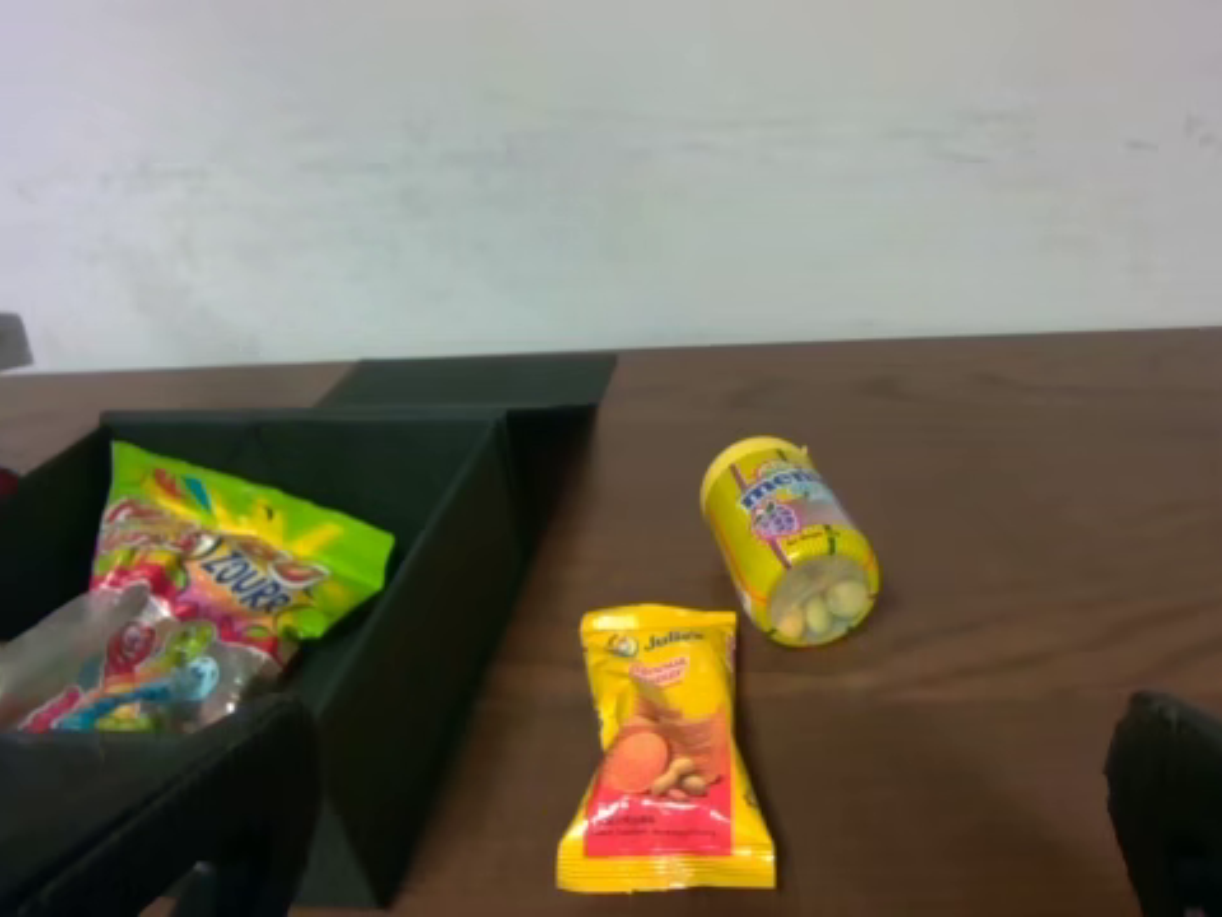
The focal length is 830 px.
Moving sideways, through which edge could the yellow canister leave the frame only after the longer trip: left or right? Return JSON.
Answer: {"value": "left"}
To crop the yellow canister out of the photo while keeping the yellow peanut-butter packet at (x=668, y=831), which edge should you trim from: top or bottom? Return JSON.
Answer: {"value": "top"}
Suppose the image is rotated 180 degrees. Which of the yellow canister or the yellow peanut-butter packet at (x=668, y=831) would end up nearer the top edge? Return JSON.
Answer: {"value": "the yellow peanut-butter packet"}
